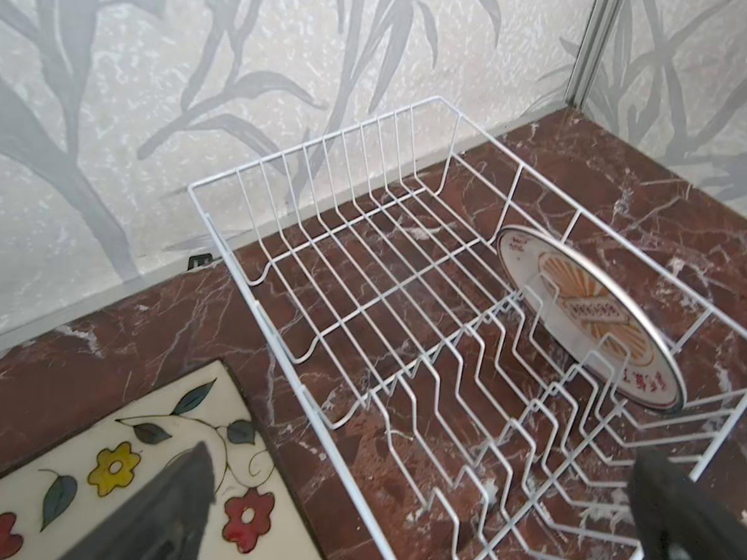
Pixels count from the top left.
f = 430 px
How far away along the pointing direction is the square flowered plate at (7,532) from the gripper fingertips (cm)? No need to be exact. 12cm.
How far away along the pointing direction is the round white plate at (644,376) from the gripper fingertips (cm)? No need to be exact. 20cm.
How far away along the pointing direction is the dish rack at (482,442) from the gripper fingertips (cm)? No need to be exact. 21cm.
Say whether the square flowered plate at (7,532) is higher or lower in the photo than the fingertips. The square flowered plate at (7,532) is lower in the photo.
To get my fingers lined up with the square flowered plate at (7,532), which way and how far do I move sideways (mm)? It's 286mm to the left.
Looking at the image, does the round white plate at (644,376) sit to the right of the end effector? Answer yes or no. yes
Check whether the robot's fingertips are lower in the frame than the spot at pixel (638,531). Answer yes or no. No.
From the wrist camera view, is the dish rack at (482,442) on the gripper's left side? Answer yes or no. no
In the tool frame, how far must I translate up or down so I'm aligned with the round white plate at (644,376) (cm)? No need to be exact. The gripper should go 17cm down.
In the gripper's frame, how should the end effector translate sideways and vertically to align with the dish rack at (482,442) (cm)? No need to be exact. Shift 6cm to the right and 26cm down.
